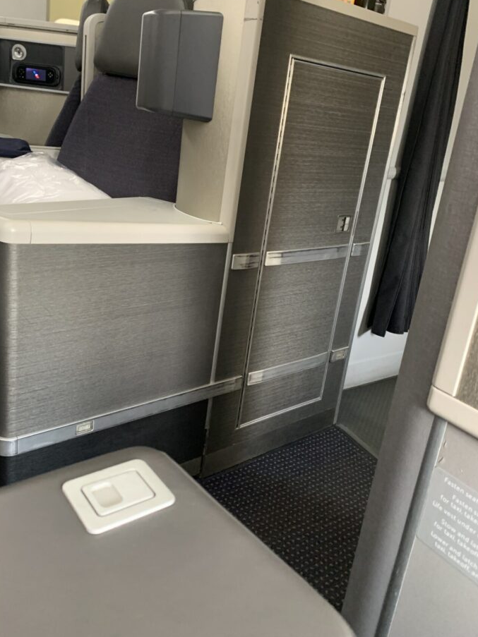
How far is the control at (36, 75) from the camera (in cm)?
210.7
